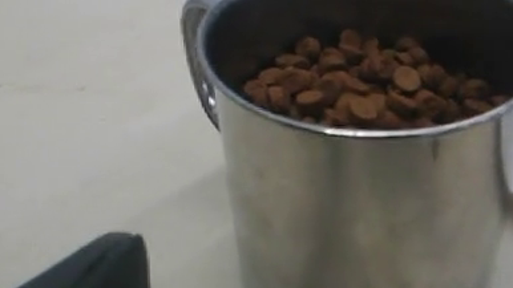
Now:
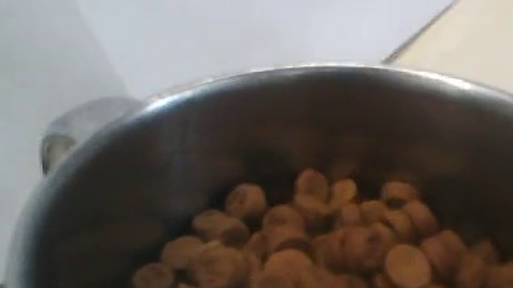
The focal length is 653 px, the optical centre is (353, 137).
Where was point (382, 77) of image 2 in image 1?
moved
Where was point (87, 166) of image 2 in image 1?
moved
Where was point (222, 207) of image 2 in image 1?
moved
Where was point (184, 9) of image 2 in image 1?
out of view
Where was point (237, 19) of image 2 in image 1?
out of view
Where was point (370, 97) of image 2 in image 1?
moved
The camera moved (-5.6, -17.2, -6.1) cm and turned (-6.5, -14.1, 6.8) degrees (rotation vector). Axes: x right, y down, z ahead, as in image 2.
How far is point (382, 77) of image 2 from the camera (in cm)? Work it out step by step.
Match in image 1: it moved, so can't triangulate
Depth ≈ 11.4 cm
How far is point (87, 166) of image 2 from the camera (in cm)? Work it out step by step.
Match in image 1: it moved, so can't triangulate
Depth ≈ 9.4 cm
